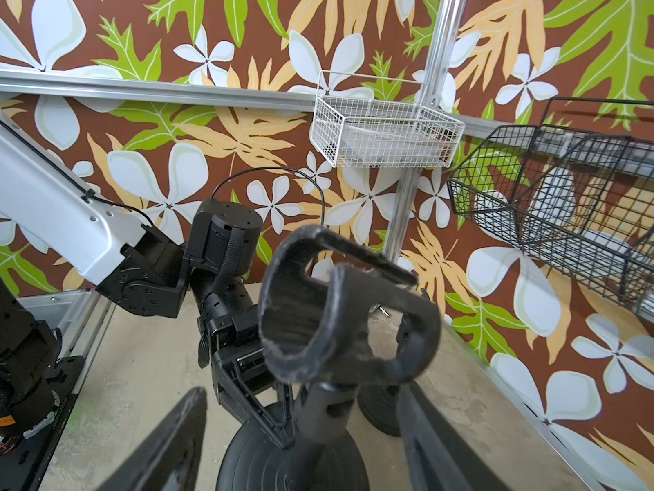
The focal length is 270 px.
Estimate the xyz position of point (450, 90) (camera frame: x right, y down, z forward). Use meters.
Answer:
(0.269, -0.320, 0.642)

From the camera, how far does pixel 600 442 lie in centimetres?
44.3

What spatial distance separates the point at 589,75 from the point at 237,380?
1.898 feet

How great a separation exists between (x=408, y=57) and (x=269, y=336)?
0.710 m

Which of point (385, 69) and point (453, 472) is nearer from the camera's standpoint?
point (453, 472)

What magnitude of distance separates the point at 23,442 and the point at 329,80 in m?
0.750

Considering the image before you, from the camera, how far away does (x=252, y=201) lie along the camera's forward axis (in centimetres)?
64.7

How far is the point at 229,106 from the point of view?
0.514 m

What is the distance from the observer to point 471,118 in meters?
0.569

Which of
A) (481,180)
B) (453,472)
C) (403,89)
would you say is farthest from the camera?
(403,89)

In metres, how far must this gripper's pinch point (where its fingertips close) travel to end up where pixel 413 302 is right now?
0.050

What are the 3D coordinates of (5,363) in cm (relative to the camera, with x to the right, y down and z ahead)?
(-36.5, 12.5, 27.6)

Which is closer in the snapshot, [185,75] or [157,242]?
[157,242]

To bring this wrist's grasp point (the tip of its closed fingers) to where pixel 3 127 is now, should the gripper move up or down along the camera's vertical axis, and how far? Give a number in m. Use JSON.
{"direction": "up", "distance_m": 0.141}

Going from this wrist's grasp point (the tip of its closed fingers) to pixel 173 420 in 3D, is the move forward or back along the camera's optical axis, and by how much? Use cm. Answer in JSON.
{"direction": "back", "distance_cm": 2.1}

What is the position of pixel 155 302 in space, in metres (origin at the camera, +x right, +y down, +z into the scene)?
(-0.180, 0.056, 0.271)

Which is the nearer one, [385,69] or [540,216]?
[540,216]

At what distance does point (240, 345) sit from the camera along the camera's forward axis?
241mm

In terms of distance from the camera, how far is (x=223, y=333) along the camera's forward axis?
9.15 inches

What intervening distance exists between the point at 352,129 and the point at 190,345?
0.487m

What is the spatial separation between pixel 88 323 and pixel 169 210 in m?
0.268

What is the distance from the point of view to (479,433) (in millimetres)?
457

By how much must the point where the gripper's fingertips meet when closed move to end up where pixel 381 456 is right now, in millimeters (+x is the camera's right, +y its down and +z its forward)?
(84, 231, 309)

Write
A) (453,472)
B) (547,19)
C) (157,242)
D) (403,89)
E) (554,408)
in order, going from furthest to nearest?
(403,89) → (554,408) → (547,19) → (157,242) → (453,472)

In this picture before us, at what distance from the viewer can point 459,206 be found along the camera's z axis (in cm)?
63.6

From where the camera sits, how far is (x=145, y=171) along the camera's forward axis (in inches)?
20.90

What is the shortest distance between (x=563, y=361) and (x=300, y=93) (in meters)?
0.639
